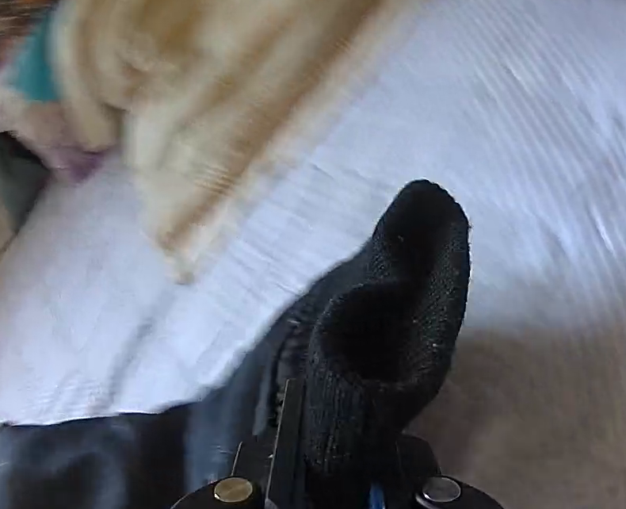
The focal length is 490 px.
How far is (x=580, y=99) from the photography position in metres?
0.20

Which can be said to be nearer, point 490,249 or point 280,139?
point 490,249

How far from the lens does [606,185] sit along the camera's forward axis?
178 mm

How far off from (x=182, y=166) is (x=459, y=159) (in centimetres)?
22.6

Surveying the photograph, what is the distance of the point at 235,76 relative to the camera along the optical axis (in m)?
0.35

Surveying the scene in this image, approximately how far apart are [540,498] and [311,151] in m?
0.24

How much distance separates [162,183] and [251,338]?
190 mm

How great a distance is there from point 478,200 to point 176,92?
0.28 meters

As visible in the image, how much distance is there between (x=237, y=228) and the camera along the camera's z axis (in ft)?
1.05

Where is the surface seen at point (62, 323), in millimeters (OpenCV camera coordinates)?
(-241, 64, 424)

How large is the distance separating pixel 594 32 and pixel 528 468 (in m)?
0.22

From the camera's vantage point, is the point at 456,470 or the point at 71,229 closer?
the point at 456,470

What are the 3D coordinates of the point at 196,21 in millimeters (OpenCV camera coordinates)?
(-105, -210, 396)

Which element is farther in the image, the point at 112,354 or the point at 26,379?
the point at 26,379

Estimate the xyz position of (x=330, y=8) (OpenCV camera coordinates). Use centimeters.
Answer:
(1.2, -18.2, 33.0)

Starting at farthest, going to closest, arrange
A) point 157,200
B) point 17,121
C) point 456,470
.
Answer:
point 17,121
point 157,200
point 456,470

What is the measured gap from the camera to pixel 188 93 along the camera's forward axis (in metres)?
0.38

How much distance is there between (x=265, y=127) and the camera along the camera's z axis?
33.7cm

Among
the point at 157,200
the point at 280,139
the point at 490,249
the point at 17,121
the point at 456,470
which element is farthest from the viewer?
the point at 17,121

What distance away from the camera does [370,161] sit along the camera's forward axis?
10.65 inches

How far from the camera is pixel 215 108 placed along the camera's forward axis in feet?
1.18

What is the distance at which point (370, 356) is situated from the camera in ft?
0.35

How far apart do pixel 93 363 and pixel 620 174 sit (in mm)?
378
